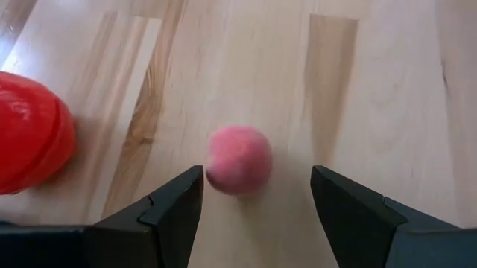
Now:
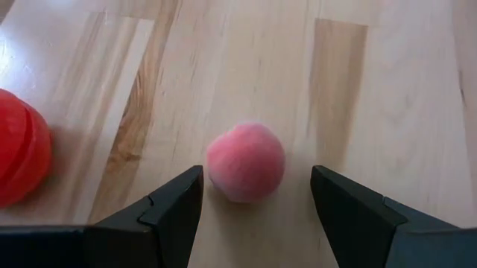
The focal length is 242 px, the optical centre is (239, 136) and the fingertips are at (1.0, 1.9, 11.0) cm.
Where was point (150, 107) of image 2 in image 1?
[161, 97]
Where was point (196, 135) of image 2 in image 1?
[202, 123]
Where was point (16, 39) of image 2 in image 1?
[39, 36]
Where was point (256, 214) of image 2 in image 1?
[253, 204]
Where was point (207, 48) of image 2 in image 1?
[211, 44]
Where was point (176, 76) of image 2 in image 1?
[183, 70]
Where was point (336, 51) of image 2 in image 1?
[329, 44]
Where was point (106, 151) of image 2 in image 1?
[122, 136]
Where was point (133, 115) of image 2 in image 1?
[146, 104]
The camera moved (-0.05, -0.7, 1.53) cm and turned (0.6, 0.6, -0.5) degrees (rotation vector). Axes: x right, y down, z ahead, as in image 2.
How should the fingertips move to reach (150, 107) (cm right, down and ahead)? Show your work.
Same point in image 1: (161, 97)
Lens distortion: small
Corrected for the turn = (161, 97) rotated by (-0.6, -0.6, 0.5) degrees = (159, 99)
Parallax in x = 159 − 150 = 9 px, too small to triangulate
Depth ≈ 14.0 cm
Right of the camera = (x − centre x) × depth / focal length = (150 − 239) × 14.0 / 242 = -5.1 cm
Down from the camera = (y − centre y) × depth / focal length = (107 − 136) × 14.0 / 242 = -1.7 cm
Offset = (right, down, depth) − fingertips = (-5.1, -1.7, 14.0) − (1.0, 1.9, 11.0) = (-6.1, -3.6, 3.0) cm
Between the fingers? no
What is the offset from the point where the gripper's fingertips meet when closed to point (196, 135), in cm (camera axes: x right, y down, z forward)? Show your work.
Same point in image 1: (202, 123)
Lens distortion: small, but the point shifts too little to triangulate reliably
Depth ≈ 13.6 cm
Right of the camera = (x − centre x) × depth / focal length = (196 − 239) × 13.6 / 242 = -2.4 cm
Down from the camera = (y − centre y) × depth / focal length = (135 − 136) × 13.6 / 242 = -0.1 cm
Offset = (right, down, depth) − fingertips = (-2.4, -0.1, 13.6) − (1.0, 1.9, 11.0) = (-3.4, -2.0, 2.6) cm
Between the fingers? no
